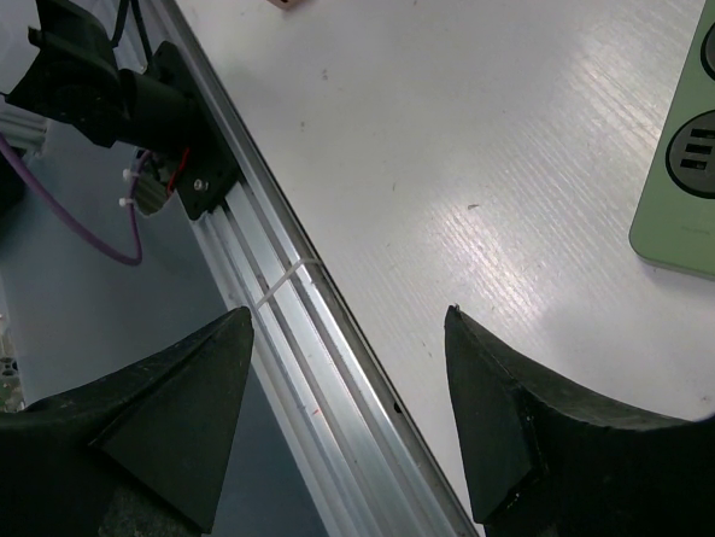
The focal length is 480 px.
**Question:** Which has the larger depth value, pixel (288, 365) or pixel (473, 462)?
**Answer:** Pixel (288, 365).

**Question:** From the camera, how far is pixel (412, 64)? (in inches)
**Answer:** Roughly 12.3 in.

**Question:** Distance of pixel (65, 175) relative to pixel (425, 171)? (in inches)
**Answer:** Roughly 21.1 in.

